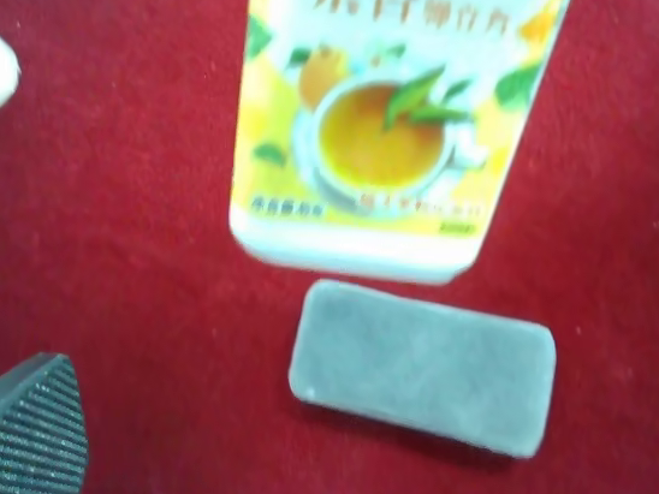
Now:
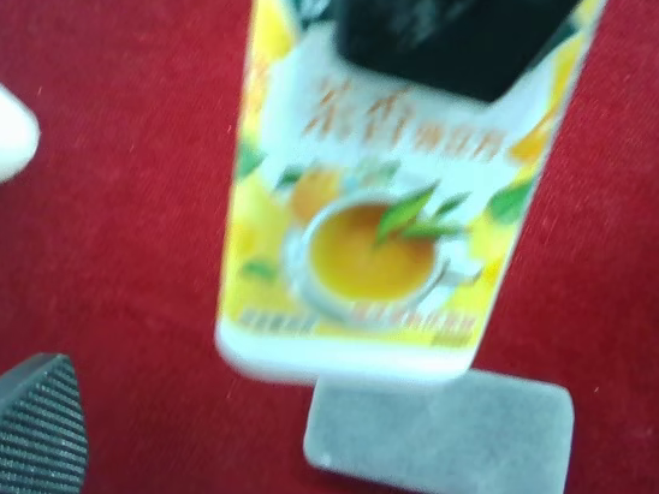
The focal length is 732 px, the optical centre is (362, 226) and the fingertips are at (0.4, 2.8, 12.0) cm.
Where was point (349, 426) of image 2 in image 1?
[334, 360]
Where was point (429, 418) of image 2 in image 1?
[413, 354]
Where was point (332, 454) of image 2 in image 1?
[317, 388]
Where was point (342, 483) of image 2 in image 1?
[327, 415]
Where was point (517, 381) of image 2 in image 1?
[501, 320]
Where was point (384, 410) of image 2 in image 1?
[369, 344]
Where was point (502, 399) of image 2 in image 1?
[485, 337]
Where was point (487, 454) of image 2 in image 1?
[470, 390]
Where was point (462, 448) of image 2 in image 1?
[445, 384]
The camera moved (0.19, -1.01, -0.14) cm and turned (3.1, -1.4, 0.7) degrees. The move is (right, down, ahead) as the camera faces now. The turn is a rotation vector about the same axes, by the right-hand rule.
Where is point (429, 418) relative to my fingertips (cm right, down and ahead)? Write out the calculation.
Match in image 1: (413, 354)
Lens distortion: small
Without the rotation = (413, 354) rotated by (-3.1, 1.4, -0.7) degrees = (434, 395)
Shift in y = 395 - 418 = -23 px
Pixels from centre = 395 - 226 = 169 px
Depth = (focal length * move down - pixels from centre * move ahead) / shift = (732 * (-1.01) - 169 * (-0.14)) / (-23) = (-739.32 - (-23.66)) / (-23) = -715.66 / (-23) = 31.1 cm
Right of the camera = (x - centre x) * depth / focal length = (429 - 362) * 31.1 / 732 = 2.8 cm
Down from the camera = (y - centre y) * depth / focal length = (418 - 226) * 31.1 / 732 = 8.2 cm
Offset = (right, down, depth) - fingertips = (2.8, 8.2, 31.1) - (0.4, 2.8, 12.0) = (2.4, 5.4, 19.1) cm
Would the fingertips close on that exact spot? no
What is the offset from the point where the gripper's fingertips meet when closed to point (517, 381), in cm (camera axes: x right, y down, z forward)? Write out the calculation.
Match in image 1: (501, 320)
Lens distortion: small
Without the rotation = (501, 320) rotated by (-3.1, 1.4, -0.7) degrees = (522, 359)
Shift in y = 359 - 381 = -22 px
Pixels from centre = 359 - 226 = 133 px
Depth = (focal length * move down - pixels from centre * move ahead) / shift = (732 * (-1.01) - 133 * (-0.14)) / (-22) = (-739.32 - (-18.62)) / (-22) = -720.7 / (-22) = 32.8 cm
Right of the camera = (x - centre x) * depth / focal length = (517 - 362) * 32.8 / 732 = 6.9 cm
Down from the camera = (y - centre y) * depth / focal length = (381 - 226) * 32.8 / 732 = 6.9 cm
Offset = (right, down, depth) - fingertips = (6.9, 6.9, 32.8) - (0.4, 2.8, 12.0) = (6.5, 4.1, 20.8) cm
Would the fingertips close on that exact spot? no
